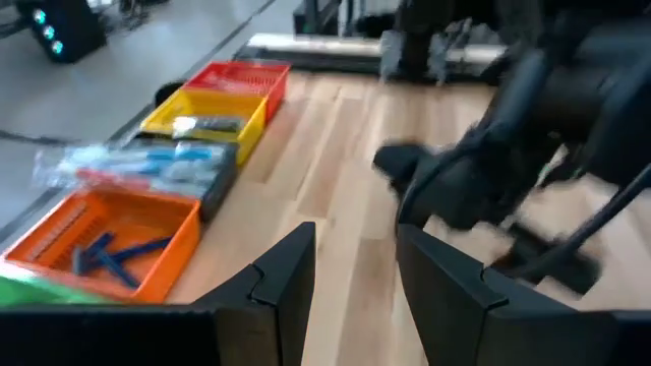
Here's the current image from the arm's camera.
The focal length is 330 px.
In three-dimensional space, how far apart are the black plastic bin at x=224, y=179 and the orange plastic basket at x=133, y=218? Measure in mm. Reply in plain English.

Around 115 mm.

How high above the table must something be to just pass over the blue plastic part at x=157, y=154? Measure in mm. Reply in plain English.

It reaches 72 mm.

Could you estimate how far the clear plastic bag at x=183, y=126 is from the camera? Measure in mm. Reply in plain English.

Estimated at 444 mm.

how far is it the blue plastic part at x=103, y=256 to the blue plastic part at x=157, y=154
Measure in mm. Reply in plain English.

Best guess: 126 mm.

